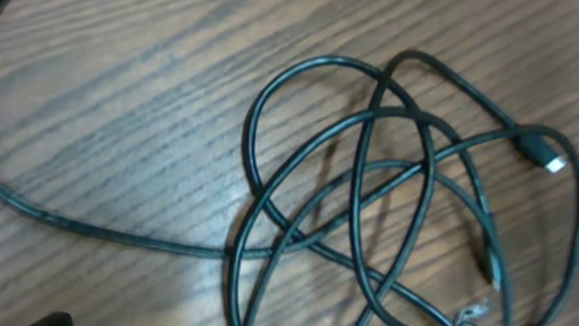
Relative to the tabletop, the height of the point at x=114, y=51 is 0.000m.
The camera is 0.199m above the tabletop.
